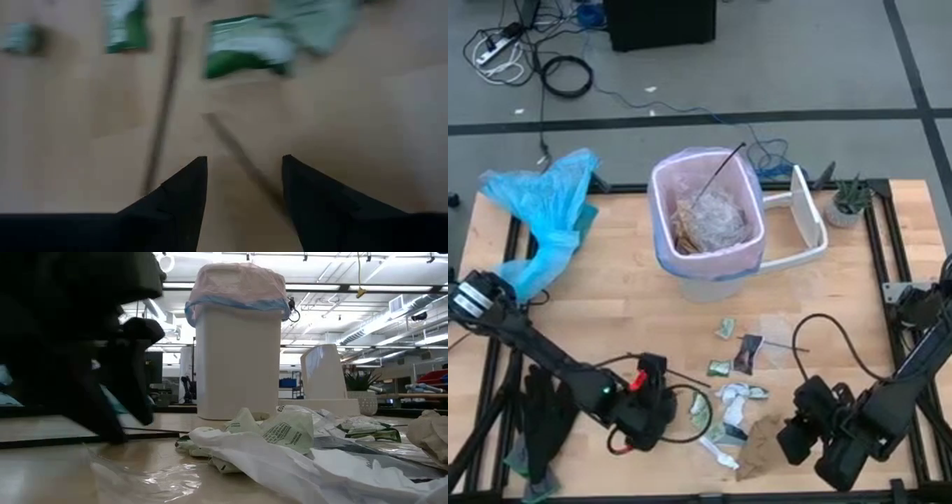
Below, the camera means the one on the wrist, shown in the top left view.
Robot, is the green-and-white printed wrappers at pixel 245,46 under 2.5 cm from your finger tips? No.
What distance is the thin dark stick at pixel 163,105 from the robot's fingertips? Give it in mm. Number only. 61
